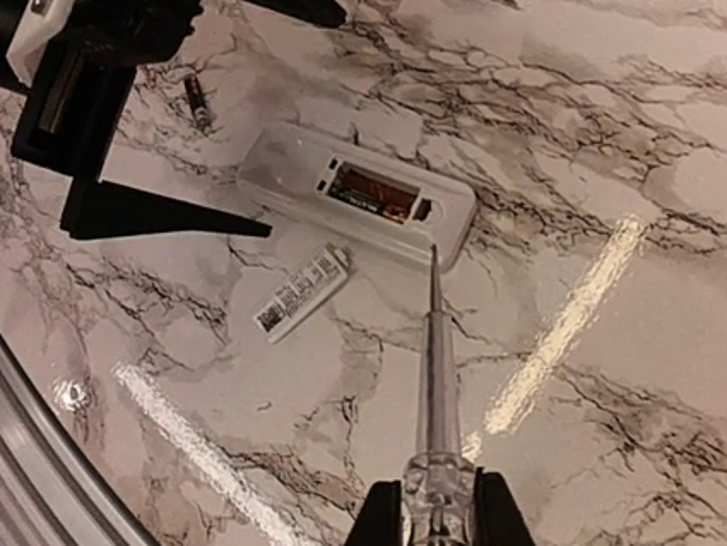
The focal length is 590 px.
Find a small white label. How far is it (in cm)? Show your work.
Pixel: (322, 276)
Endpoints: (263, 330), (345, 254)
Size in pixels = sqrt((345 - 263)^2 + (330 - 254)^2) = 112 px
Actual size ≈ 6.0 cm
Depth = focal length * actual size / size in pixels = 590 * 6.0 / 112 = 31.6 cm
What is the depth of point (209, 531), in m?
0.258
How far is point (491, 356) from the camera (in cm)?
28.1
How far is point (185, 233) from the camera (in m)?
0.328
